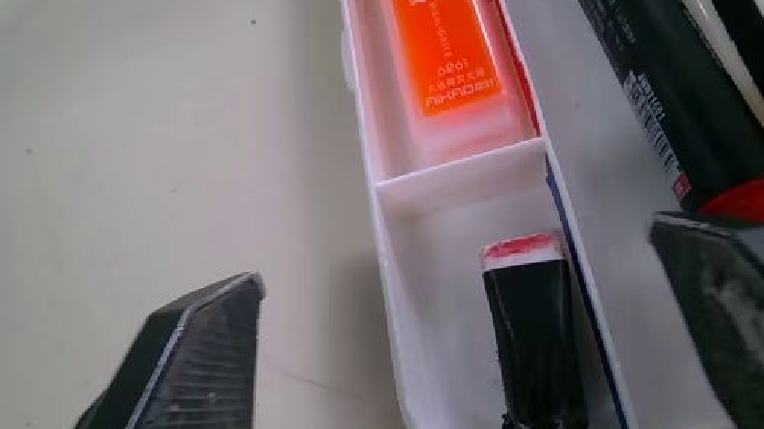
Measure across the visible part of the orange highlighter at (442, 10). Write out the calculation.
Actual size ~ 2.5 cm
Edges: (386, 24), (491, 0)
Apparent size = sqrt((491 - 386)**2 + (24 - 0)**2) = 108 px
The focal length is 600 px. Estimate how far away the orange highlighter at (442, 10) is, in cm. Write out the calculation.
Depth = focal length * actual size / apparent size = 600 * 2.5 / 108 = 13.9 cm
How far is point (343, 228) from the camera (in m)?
0.145
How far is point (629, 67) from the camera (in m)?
0.123
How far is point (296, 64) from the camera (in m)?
0.171
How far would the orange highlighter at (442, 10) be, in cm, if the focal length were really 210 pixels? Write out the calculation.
Depth = focal length * actual size / apparent size = 210 * 2.5 / 108 = 4.9 cm
